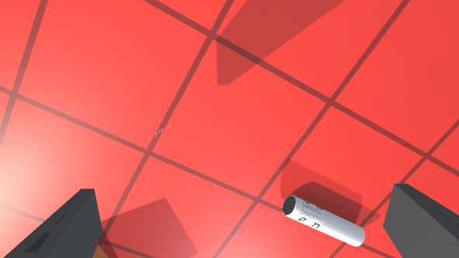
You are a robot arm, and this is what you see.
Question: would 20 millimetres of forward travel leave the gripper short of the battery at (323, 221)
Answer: yes

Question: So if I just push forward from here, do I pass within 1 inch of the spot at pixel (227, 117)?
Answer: yes

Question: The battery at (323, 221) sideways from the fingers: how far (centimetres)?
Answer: 4.4 to the right

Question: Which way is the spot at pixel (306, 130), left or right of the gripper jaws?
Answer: right

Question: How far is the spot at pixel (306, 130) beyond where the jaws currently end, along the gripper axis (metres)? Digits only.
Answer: 0.045

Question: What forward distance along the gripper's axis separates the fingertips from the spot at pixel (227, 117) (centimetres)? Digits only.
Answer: 4.4

